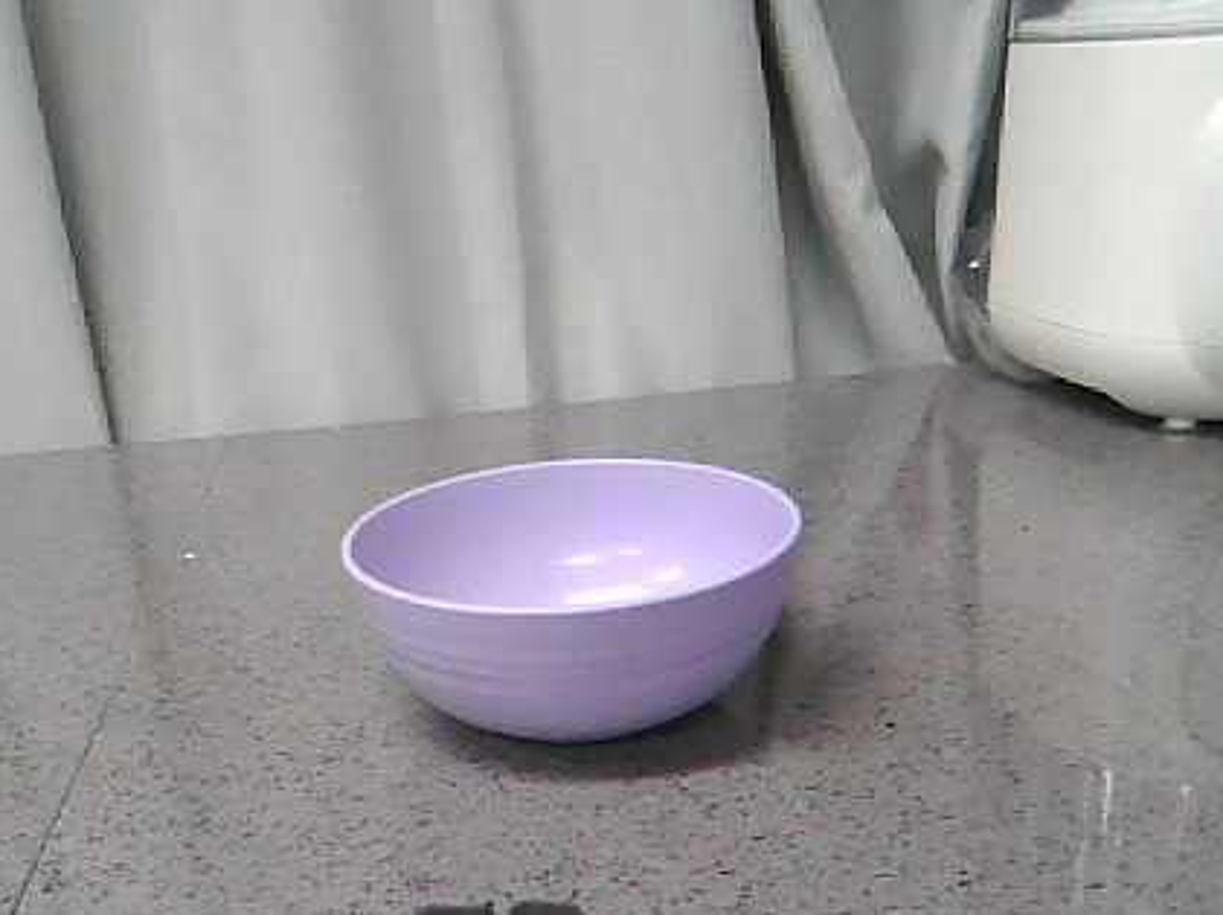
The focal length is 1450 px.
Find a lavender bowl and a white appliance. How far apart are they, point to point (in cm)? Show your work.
Lavender bowl: at (596, 640), depth ~ 36.6 cm
White appliance: at (1215, 161), depth ~ 57.6 cm
Difference in the image plane ~ 32.0 cm
Depth difference = 57.6 - 36.6 = 21.0 cm
Distance = sqrt(difference in the image plane**2 + depth difference**2) = sqrt(32.0**2 + 21.0**2) = 38.3 cm
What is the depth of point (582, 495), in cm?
47.7
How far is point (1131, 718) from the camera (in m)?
0.41
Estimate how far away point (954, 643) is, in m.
0.46
